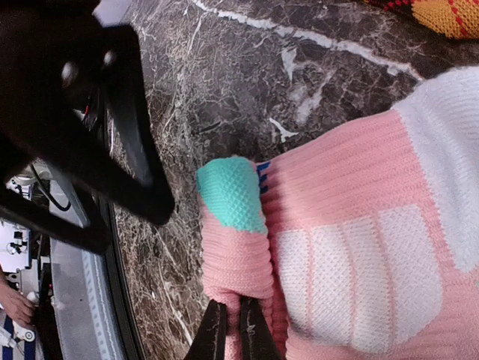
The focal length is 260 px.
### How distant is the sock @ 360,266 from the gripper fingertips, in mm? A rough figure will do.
53

